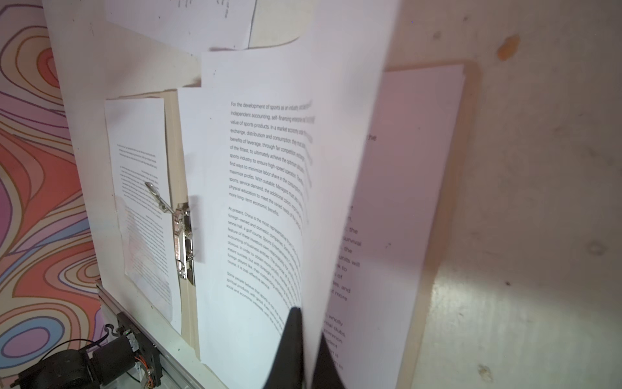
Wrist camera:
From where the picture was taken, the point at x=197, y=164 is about 22.3 cm away.
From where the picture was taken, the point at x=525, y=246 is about 9.1 cm away.
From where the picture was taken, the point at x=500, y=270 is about 9.7 cm away.
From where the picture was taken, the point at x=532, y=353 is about 9.5 cm away.
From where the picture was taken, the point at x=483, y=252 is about 10.0 cm away.
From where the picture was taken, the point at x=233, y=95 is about 17.6 cm away.
